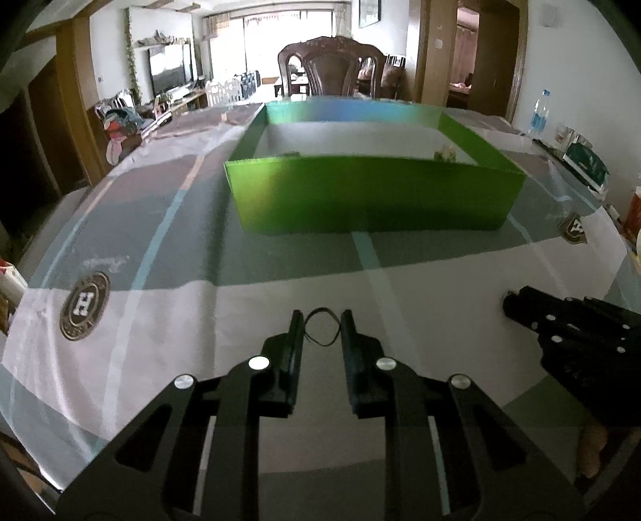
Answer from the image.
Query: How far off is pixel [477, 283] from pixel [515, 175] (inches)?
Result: 4.5 inches
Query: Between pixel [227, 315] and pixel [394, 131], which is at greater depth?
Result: Pixel [394, 131]
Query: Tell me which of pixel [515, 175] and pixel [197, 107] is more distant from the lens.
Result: Pixel [197, 107]
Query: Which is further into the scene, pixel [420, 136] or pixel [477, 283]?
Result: Pixel [420, 136]
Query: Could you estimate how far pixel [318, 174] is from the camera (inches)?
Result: 6.8 inches
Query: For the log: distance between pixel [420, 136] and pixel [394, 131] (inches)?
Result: 1.7 inches
